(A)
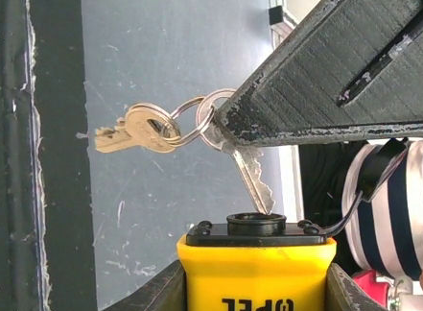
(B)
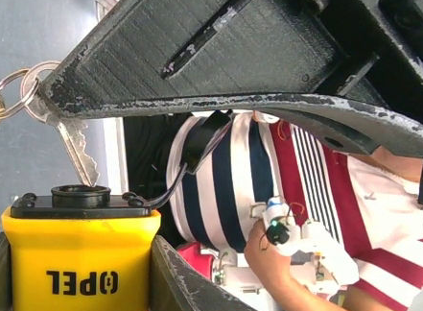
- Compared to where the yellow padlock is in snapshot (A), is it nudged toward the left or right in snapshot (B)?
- left
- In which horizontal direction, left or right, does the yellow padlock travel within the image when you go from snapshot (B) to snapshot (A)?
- right
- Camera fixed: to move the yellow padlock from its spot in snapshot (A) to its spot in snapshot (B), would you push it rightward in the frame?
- no
